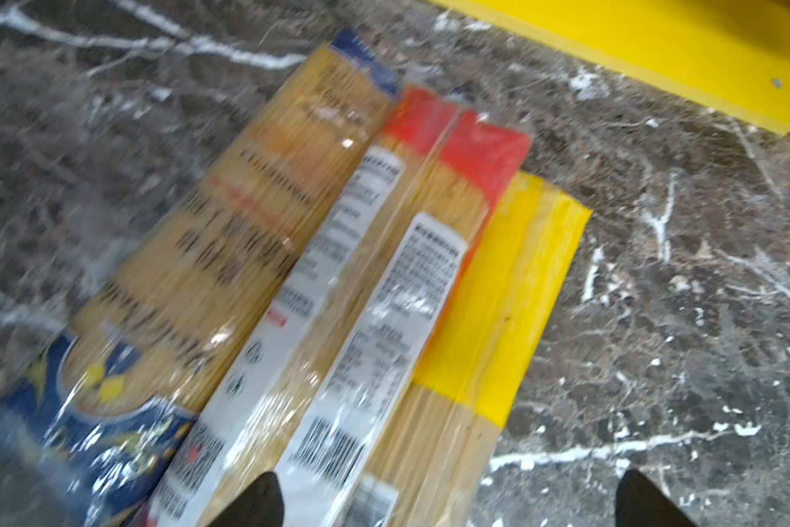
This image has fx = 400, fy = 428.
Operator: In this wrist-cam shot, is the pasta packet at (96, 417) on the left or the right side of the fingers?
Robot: Left
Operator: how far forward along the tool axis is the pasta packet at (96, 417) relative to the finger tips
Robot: 6.4cm
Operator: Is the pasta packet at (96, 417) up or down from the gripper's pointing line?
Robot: Down
